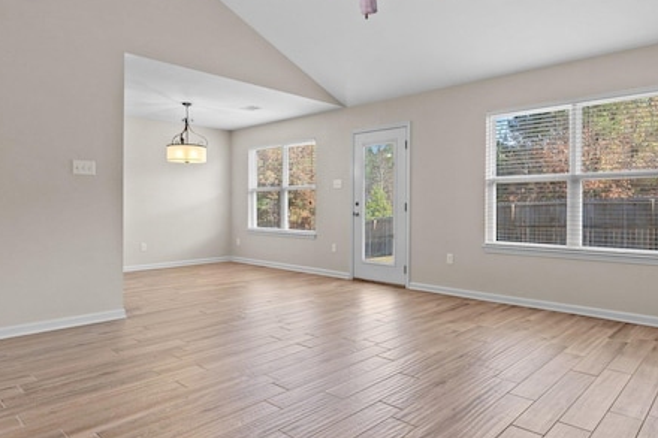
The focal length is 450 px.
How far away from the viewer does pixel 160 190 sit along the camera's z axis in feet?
25.9

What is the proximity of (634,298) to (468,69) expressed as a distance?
287 cm

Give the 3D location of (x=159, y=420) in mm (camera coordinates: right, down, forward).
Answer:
(-816, 987, 2273)

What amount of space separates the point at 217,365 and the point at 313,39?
12.4 feet

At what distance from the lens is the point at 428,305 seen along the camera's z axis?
474 centimetres

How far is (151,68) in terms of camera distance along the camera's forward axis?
4806 millimetres

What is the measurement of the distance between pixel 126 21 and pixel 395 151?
3288 mm

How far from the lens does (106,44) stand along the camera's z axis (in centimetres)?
430

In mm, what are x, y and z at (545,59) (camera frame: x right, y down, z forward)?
(2178, -1607, 4324)

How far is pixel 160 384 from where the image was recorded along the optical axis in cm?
274

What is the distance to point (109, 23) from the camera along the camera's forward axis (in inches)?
169

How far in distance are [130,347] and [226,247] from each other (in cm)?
537

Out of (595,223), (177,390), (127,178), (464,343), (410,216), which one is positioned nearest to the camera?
(177,390)

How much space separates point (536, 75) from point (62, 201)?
4677 mm

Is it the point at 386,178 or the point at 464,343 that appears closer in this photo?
the point at 464,343

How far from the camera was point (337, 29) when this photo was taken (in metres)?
4.90

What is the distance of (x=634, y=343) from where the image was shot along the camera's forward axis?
3.27m

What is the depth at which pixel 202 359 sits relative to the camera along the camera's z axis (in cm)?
317

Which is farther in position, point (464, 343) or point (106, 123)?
point (106, 123)

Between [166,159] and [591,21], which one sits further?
[166,159]

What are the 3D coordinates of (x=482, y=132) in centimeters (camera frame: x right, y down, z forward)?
(176, -99, 499)

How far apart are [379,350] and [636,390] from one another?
164cm

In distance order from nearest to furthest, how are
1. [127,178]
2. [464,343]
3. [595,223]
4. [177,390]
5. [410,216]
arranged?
[177,390] → [464,343] → [595,223] → [410,216] → [127,178]
